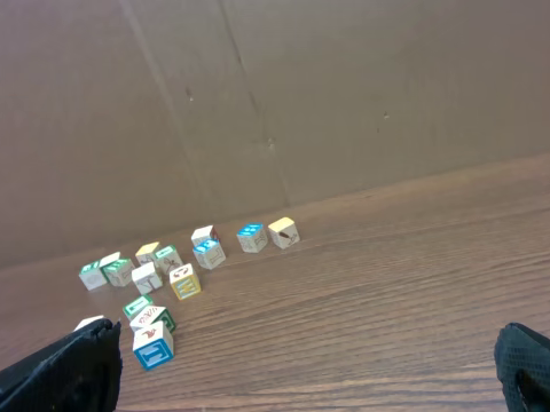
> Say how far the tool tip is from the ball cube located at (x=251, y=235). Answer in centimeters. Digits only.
44.2
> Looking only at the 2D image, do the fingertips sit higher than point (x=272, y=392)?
yes
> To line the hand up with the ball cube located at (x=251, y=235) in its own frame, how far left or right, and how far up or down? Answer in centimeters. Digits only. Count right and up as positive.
(-9.8, -18.7)
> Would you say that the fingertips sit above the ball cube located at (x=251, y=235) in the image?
no
